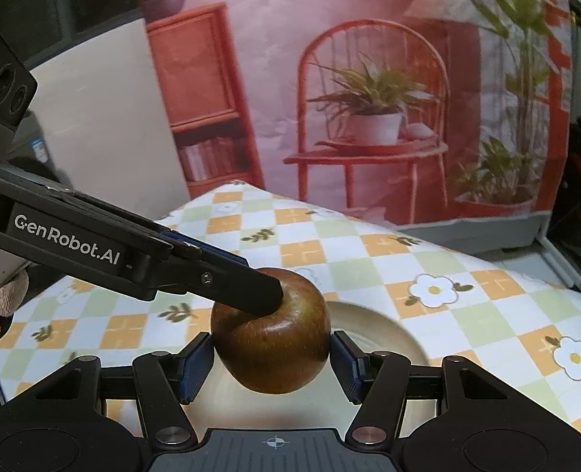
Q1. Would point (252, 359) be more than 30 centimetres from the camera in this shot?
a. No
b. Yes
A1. a

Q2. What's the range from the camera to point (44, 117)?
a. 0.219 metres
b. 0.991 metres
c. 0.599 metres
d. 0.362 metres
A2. b

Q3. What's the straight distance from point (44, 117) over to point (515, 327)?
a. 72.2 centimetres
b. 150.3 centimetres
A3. b

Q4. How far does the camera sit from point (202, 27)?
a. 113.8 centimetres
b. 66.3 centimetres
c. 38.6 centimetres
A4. b

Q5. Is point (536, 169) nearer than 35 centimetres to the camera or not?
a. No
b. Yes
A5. a

